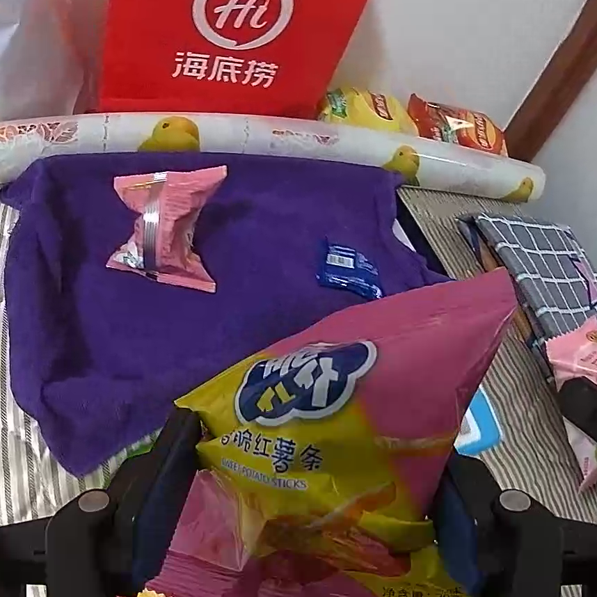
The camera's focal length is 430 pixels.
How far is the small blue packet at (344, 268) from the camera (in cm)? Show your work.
True size ~ 4.9 cm
Edge pixels: (321, 262), (378, 279)
Size in pixels = sqrt((378 - 321)**2 + (279 - 262)**2) = 59 px
Distance = focal length * true size / size in pixels = 430 * 4.9 / 59 = 35.7 cm
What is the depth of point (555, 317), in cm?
39.2
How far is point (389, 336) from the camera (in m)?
0.087
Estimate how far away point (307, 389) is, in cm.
8.9
